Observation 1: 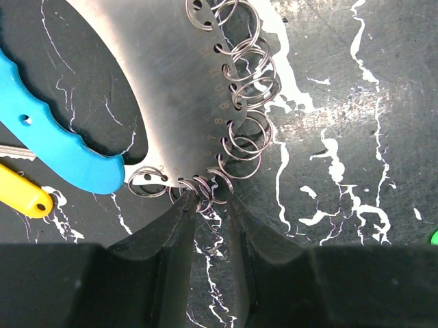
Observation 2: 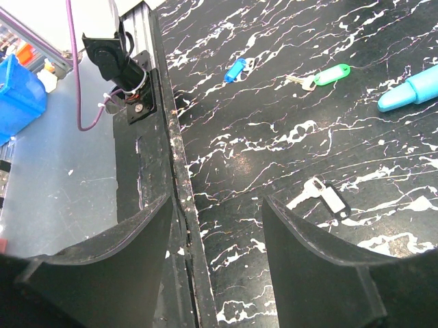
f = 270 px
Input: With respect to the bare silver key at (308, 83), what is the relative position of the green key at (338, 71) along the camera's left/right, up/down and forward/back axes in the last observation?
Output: 36 mm right, 11 mm up, 18 mm back
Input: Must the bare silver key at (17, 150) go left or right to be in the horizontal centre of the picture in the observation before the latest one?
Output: Right
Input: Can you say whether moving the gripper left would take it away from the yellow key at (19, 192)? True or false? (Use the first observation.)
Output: False
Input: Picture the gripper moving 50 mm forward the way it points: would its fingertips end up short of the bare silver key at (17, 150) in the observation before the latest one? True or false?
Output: False
